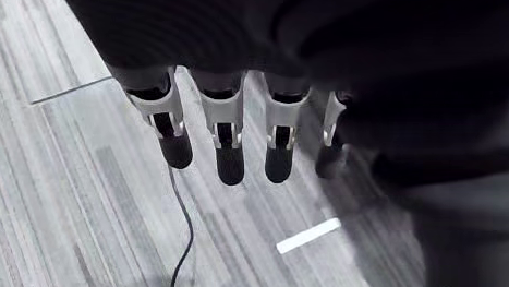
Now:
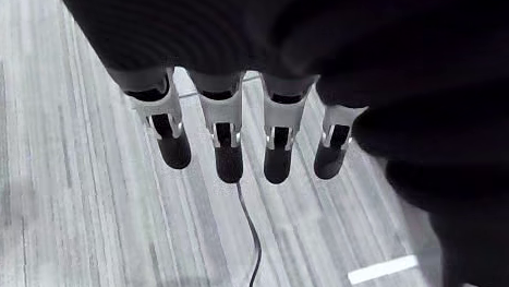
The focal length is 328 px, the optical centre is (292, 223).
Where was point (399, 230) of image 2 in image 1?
[318, 198]
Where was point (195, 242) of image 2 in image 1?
[122, 237]
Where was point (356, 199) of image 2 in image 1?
hidden
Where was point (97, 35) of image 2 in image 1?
on the gripper
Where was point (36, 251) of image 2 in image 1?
out of view
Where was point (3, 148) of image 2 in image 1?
out of view
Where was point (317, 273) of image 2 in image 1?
[249, 249]
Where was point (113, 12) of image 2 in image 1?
on the gripper
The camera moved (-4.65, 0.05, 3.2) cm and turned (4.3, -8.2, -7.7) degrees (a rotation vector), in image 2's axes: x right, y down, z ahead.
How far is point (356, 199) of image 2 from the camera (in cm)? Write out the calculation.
Same point in image 1: hidden, so can't triangulate
Depth: about 63.2 cm
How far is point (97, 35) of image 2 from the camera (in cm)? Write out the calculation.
Same point in image 1: it moves with the camera, so can't triangulate
Depth: about 7.3 cm
